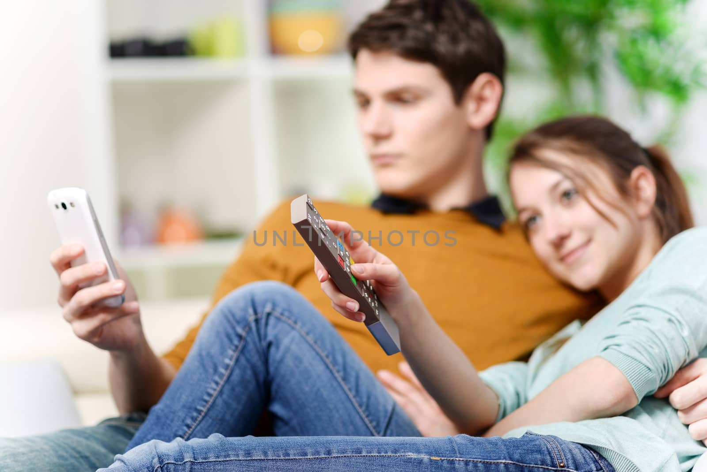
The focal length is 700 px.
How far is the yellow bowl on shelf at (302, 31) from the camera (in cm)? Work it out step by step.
Edge pixels: (268, 34), (343, 32)
Real size: about 26.9 cm
Size in the image = sqrt((343 - 268)^2 + (34 - 32)^2) = 75 px
Distance from the camera = focal length * real size / size in the image = 700 * 26.9 / 75 = 251.1 cm
